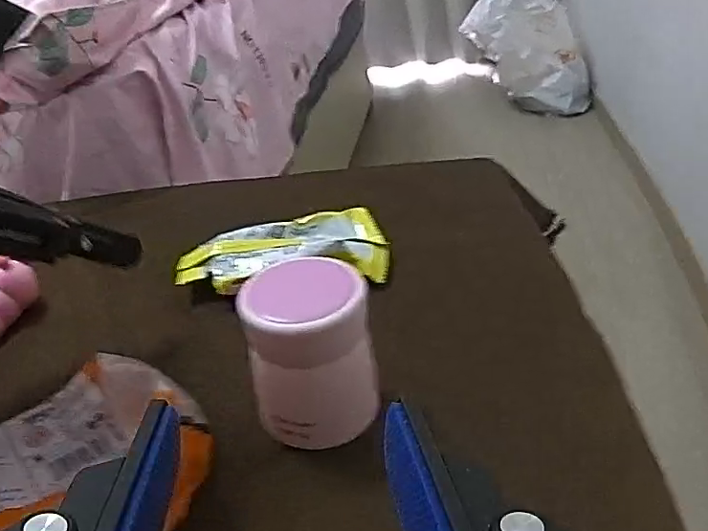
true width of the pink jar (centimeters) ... 4.8
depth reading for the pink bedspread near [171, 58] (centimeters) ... 59.6
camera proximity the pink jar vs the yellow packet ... pink jar
